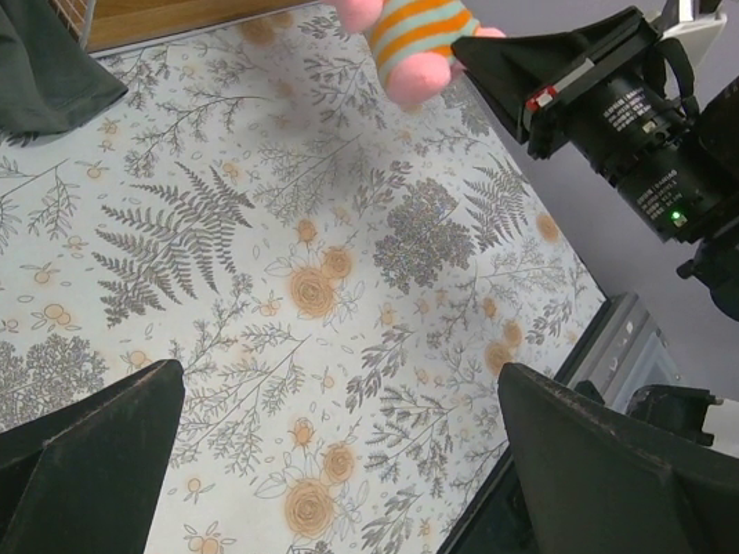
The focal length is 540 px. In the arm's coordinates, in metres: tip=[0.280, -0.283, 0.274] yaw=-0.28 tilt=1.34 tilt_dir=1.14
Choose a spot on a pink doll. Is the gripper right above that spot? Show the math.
Pink doll: at (409, 14)
Spot straight below the gripper: (129, 472)
Error right in the picture: about 0.102 m
Error up in the picture: about 0.302 m
Picture right, in the arm's axes = (cos(yaw), sin(yaw)) = (cos(-0.28), sin(-0.28)) = (0.961, -0.276)
Picture up, in the arm's axes = (-sin(yaw), cos(yaw)) = (0.276, 0.961)
Move = error right * picture right + error up * picture up = 0.102 * (0.961, -0.276) + 0.302 * (0.276, 0.961) = (0.181, 0.262) m
Goal = tip + move = (0.280, -0.283) + (0.181, 0.262) = (0.461, -0.021) m
Length of the move = sqrt(0.181^2 + 0.262^2) = 0.318 m
Lined up (within 0.02 m)? 0.318 >= 0.02, so no
